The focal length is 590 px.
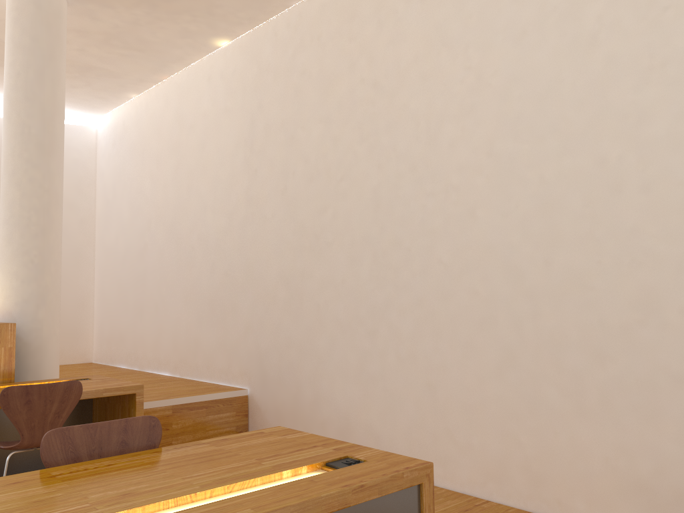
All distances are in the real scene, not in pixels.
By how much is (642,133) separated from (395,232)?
1.57m

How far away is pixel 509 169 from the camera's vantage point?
10.5 ft

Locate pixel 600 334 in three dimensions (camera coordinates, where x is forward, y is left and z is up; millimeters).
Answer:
(2789, -1219, -366)

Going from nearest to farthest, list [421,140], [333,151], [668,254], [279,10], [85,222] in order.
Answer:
[668,254]
[421,140]
[333,151]
[279,10]
[85,222]

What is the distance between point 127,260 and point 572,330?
5500 mm

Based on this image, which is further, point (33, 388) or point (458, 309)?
point (458, 309)

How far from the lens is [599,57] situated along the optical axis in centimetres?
285

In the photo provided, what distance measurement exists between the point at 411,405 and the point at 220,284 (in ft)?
7.93

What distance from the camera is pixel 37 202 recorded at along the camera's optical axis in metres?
4.40

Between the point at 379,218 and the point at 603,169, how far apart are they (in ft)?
4.90

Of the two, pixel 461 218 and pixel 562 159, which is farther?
pixel 461 218

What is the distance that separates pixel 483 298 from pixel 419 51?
63.3 inches

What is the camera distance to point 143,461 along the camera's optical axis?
5.85ft

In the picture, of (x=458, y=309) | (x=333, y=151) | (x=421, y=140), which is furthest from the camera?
(x=333, y=151)

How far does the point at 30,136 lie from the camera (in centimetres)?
440

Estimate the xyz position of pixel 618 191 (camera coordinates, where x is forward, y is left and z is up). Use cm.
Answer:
(276, -129, 30)

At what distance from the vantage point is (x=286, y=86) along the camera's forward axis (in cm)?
475

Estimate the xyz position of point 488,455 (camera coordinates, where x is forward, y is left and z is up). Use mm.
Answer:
(3217, -796, -1083)

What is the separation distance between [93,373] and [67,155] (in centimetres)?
297

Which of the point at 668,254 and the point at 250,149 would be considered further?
the point at 250,149

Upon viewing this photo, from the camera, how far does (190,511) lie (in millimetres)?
1344

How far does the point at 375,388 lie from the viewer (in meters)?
3.88

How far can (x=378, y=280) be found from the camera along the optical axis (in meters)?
3.90
